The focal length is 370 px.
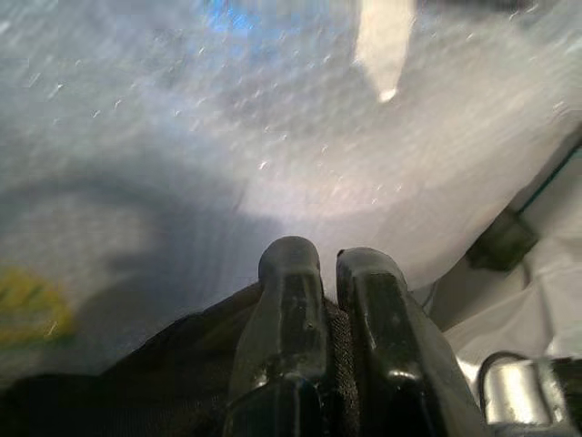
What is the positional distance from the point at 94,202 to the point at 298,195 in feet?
0.353

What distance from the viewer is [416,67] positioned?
202 mm

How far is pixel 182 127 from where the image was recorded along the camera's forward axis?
0.554 ft

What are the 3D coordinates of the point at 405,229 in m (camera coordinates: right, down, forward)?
(0.091, 0.010, 0.308)

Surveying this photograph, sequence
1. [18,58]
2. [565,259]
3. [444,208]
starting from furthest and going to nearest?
[565,259] → [444,208] → [18,58]

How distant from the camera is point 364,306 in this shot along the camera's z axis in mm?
69

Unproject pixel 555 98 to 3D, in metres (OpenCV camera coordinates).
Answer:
(0.203, -0.093, 0.290)

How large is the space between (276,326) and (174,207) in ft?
0.469

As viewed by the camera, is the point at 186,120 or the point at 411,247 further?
the point at 411,247

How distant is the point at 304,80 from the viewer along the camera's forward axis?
0.581 ft

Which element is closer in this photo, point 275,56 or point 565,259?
point 275,56

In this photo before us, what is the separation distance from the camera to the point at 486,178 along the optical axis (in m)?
0.325

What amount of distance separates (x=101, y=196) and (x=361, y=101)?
13.8 centimetres

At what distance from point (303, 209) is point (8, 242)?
15.1 centimetres

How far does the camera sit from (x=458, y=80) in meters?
0.223

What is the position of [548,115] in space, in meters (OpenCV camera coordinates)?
(0.206, -0.084, 0.302)

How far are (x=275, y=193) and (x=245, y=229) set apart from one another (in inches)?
1.16

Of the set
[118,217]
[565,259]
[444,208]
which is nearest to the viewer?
[118,217]

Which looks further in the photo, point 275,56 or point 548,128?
point 548,128

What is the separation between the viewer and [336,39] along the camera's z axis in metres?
0.172

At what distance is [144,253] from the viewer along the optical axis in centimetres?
20.4

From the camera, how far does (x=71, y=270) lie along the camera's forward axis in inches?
7.64

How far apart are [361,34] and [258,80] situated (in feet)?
0.179
